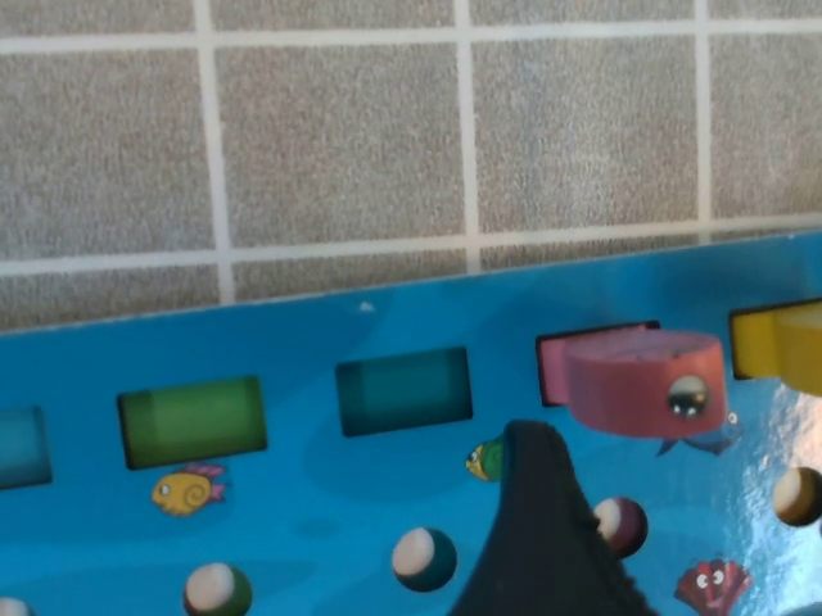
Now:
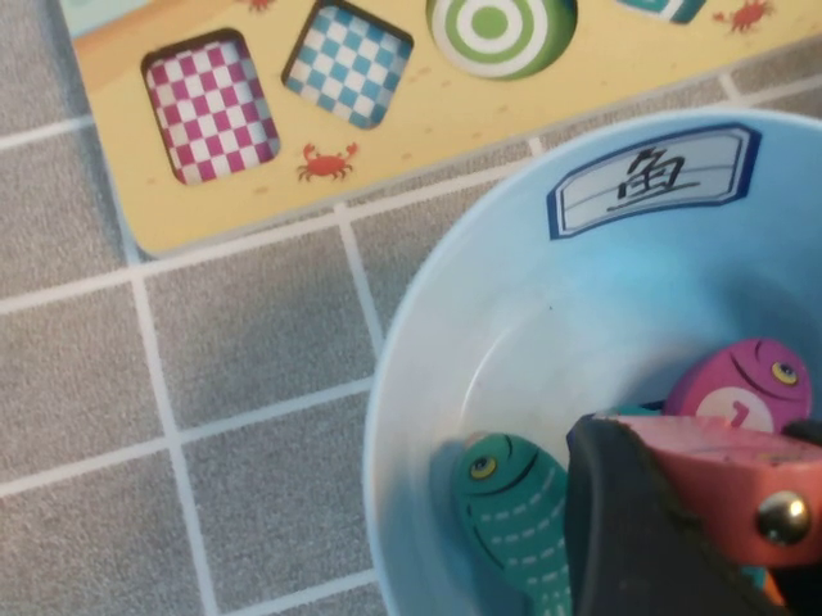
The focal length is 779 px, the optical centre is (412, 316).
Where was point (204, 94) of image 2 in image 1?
out of view
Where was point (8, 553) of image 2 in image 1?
out of view
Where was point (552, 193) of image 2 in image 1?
out of view
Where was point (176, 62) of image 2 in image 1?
out of view
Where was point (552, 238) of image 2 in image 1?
out of view
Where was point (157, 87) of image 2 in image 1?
out of view
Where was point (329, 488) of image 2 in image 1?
out of view
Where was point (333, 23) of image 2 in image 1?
out of view
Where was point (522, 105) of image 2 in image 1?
out of view
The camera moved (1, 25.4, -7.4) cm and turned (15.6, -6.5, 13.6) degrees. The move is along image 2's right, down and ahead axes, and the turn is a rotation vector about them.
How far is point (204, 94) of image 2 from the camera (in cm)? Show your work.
In image 1: out of view, so can't triangulate
Depth ≈ 18.3 cm
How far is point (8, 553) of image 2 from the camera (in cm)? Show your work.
In image 1: out of view, so can't triangulate
Depth ≈ 16.3 cm
